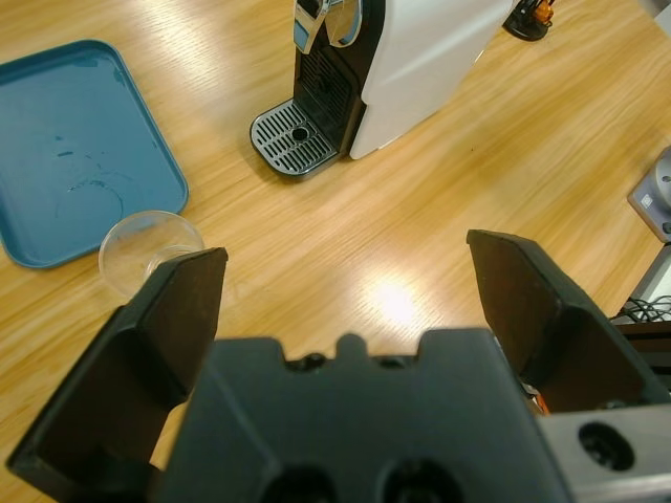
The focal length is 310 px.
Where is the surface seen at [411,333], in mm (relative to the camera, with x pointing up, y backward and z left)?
(-71, -356, -79)

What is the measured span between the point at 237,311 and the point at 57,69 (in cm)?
33.6

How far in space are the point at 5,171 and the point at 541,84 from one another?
2.361 feet

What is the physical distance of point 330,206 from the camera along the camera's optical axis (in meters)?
0.369

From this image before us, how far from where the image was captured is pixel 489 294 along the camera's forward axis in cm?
10.5

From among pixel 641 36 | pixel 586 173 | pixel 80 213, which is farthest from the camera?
pixel 641 36

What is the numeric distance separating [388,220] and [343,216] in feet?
0.187

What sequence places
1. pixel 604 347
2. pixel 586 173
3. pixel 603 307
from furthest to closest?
pixel 586 173
pixel 603 307
pixel 604 347

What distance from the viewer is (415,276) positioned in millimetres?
373

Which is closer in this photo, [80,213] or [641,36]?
[80,213]

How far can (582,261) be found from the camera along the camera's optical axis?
435mm

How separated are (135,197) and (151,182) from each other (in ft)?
0.072

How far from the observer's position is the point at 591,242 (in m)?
0.447

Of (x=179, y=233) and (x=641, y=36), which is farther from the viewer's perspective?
(x=641, y=36)

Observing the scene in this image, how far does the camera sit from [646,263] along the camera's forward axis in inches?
18.25

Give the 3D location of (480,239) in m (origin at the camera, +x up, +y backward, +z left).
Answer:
(0.012, -0.112, -0.050)

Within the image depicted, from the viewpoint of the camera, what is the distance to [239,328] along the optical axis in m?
0.316

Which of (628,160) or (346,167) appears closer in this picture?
(346,167)

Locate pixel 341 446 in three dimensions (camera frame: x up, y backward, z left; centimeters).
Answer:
(-2.4, -4.2, 0.0)

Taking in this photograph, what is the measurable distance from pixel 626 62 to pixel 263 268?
78.8 centimetres

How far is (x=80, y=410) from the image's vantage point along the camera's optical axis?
59mm

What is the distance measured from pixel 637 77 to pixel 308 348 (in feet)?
2.616

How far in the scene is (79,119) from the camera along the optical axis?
325mm
